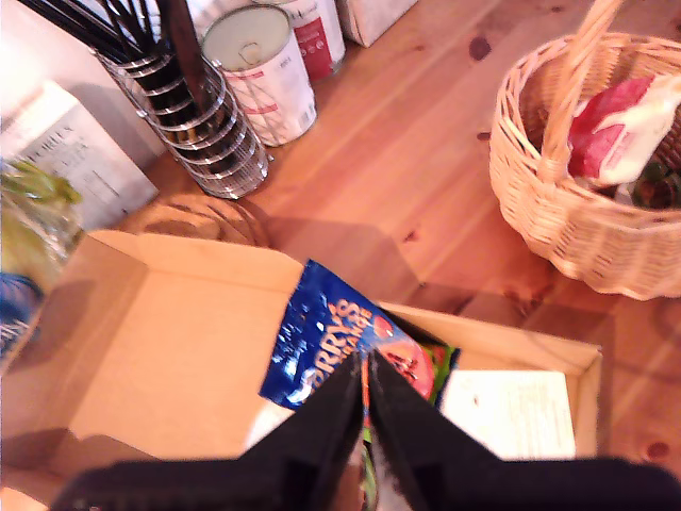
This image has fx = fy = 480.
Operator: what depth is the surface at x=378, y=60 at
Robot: It's roughly 61.8 centimeters from the lens.
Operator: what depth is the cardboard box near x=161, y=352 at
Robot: It's roughly 42.9 centimeters from the lens.
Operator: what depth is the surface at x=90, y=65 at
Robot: It's roughly 50.2 centimeters from the lens.
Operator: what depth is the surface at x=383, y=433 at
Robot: It's roughly 10.0 centimeters from the lens.
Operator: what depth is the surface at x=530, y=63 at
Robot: It's roughly 40.9 centimeters from the lens.
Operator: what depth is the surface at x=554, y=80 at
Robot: It's roughly 44.0 centimeters from the lens.
